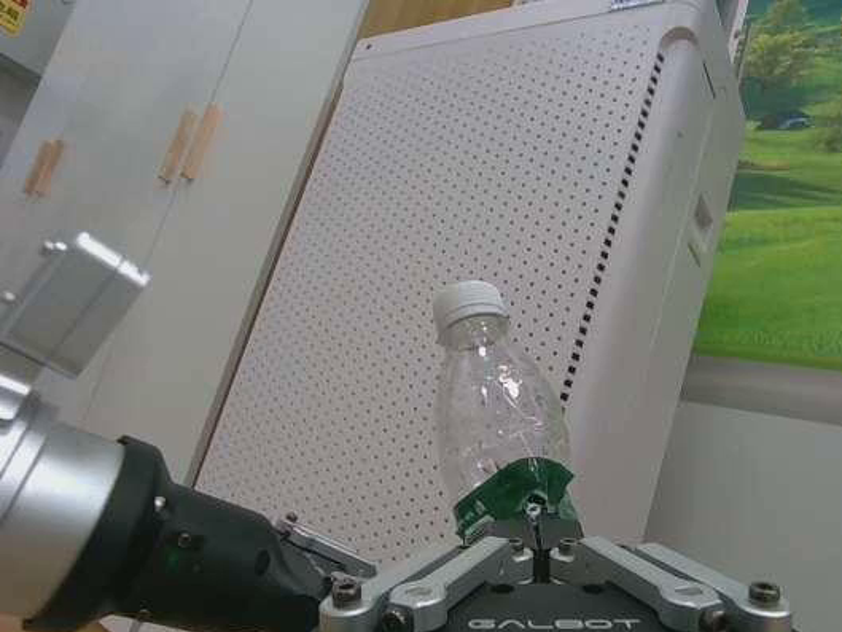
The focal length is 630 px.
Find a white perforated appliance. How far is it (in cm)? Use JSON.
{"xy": [543, 150], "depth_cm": 70.9}
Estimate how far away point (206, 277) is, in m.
1.06
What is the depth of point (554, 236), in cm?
66.7
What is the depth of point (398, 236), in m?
0.79
